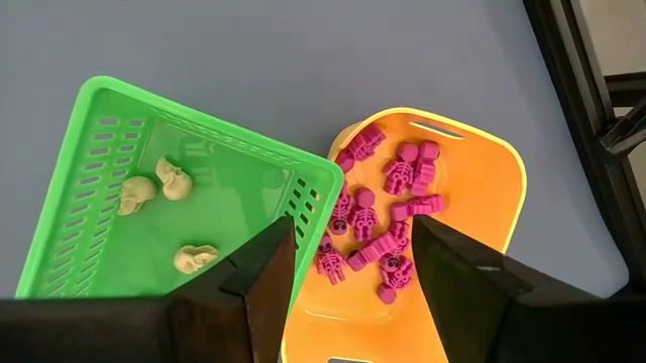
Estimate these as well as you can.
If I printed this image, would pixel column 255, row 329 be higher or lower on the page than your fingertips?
lower
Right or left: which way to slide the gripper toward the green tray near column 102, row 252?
left
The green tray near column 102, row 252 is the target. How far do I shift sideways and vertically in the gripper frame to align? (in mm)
132 mm to the left, 45 mm down
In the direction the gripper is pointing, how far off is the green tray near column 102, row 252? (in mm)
61 mm
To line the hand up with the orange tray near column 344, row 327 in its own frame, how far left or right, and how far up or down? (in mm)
5 mm to the right, 115 mm down
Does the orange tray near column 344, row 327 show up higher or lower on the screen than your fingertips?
lower
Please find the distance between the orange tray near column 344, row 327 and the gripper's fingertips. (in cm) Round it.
14 cm
